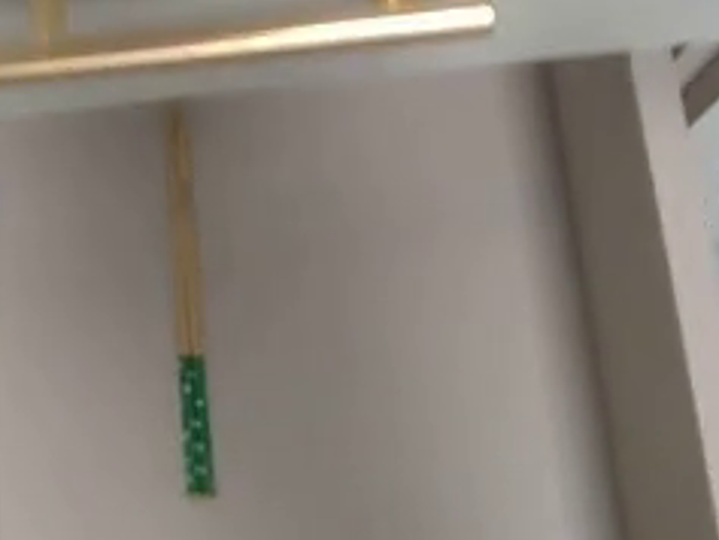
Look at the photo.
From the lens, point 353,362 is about 522 mm away.
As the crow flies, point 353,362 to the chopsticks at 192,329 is 85 mm.
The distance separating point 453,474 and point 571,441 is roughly 61 mm.
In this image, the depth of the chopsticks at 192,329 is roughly 521 mm.
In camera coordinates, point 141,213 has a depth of 527 mm.
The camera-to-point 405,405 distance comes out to 519 mm.
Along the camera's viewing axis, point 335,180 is 529 mm out.
